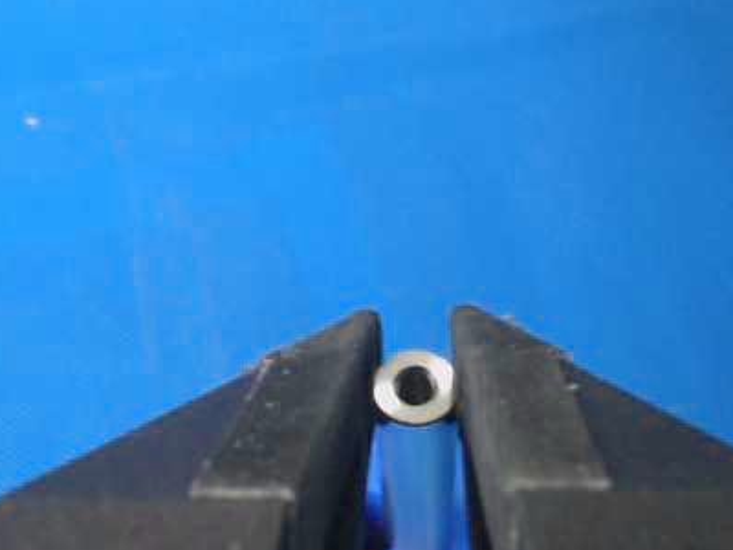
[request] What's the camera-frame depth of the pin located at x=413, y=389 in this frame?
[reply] Seen from the camera, the pin located at x=413, y=389 lies at a depth of 6.1in.
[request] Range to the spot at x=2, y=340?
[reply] Seen from the camera, the spot at x=2, y=340 lies at a depth of 10.5in.
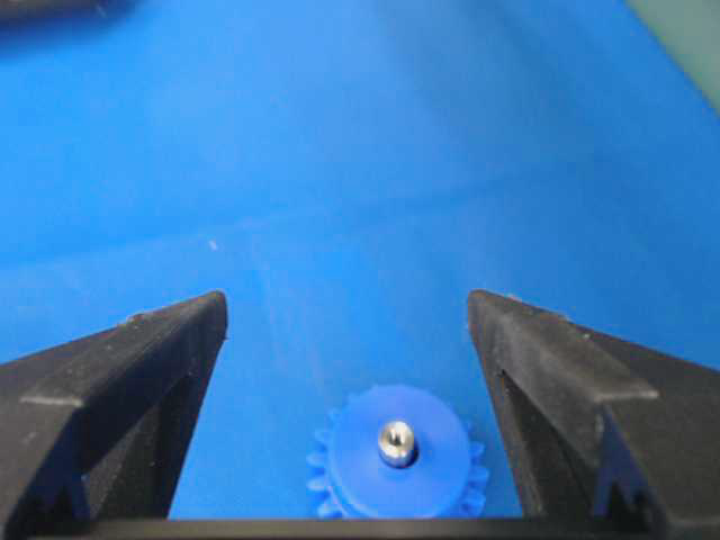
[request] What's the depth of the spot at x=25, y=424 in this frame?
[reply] Seen from the camera, the spot at x=25, y=424 lies at a depth of 3.2in.
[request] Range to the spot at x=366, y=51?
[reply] Seen from the camera, the spot at x=366, y=51 lies at a depth of 17.3in.
